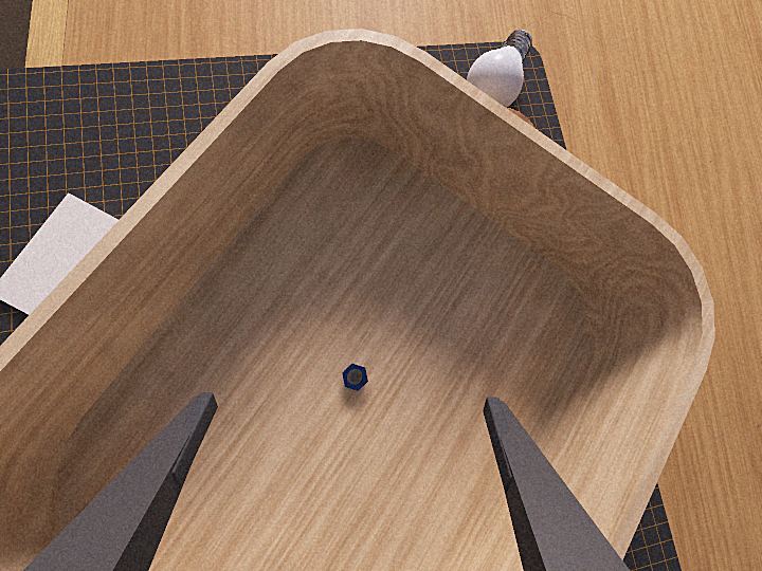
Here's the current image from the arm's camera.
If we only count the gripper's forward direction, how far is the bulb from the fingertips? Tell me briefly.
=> Around 15.8 cm to go.
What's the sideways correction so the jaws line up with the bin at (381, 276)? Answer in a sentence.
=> It comes to 1.1 cm right.
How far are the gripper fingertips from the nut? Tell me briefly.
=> 5.9 cm in a straight line.
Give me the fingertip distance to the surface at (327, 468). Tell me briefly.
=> Close to 7.9 cm.
